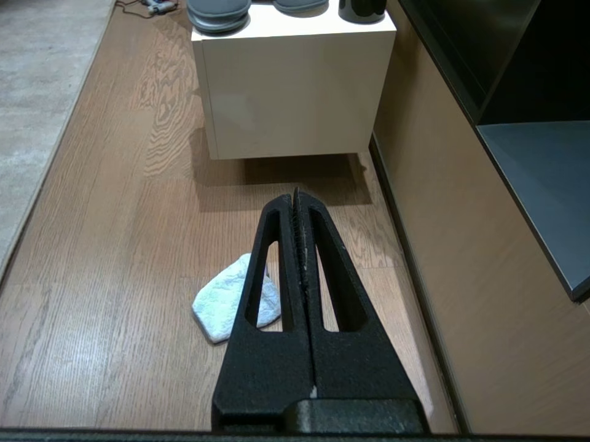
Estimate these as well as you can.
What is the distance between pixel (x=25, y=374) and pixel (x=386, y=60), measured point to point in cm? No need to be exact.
About 91 centimeters.
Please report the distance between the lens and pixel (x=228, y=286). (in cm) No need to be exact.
About 78 centimeters.
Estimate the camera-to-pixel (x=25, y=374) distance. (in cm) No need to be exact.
About 70 centimeters.
